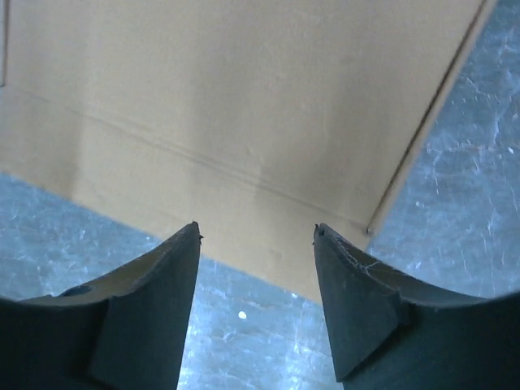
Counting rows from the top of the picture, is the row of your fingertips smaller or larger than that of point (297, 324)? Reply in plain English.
The row number is smaller for the fingertips.
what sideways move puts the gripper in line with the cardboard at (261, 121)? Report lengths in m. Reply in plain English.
I need to move sideways to line up with the cardboard at (261, 121), and the move is 0.003 metres right.
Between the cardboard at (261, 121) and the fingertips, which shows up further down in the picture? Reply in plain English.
In the picture, the fingertips appear further down.
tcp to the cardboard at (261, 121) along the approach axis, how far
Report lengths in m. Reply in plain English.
The forward distance from the fingertips along the gripper's pointing direction to the cardboard at (261, 121) is 0.054 metres.
